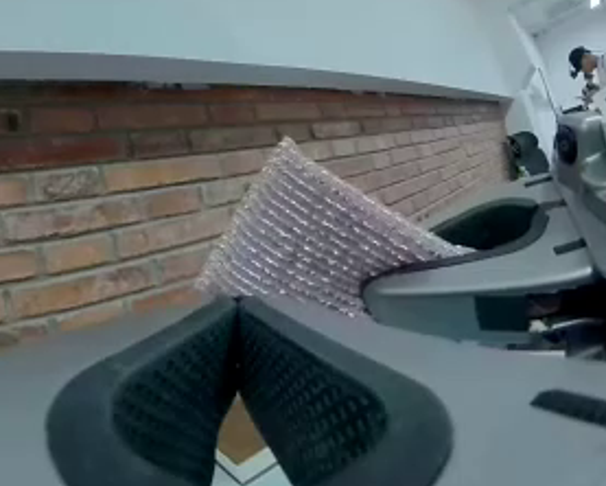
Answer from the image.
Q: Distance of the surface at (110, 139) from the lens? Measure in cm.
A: 52.0 centimetres
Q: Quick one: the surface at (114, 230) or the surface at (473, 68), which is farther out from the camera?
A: The surface at (473, 68)
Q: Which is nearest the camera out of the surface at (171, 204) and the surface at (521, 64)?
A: The surface at (171, 204)
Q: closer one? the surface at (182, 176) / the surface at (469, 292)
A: The surface at (469, 292)
